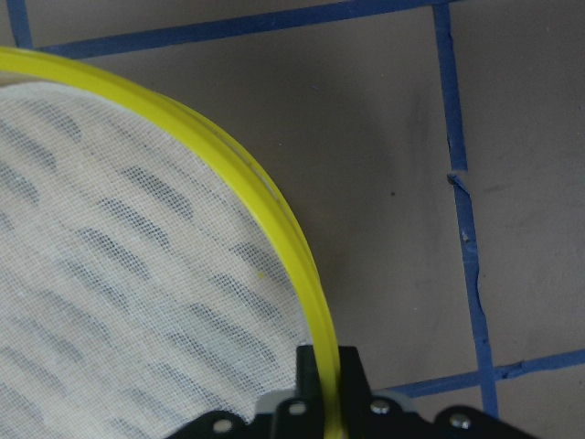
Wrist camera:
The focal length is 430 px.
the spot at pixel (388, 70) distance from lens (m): 0.25
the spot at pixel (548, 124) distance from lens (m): 0.26
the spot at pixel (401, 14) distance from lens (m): 0.25
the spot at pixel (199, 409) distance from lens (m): 0.17
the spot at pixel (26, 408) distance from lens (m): 0.17
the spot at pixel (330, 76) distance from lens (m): 0.25
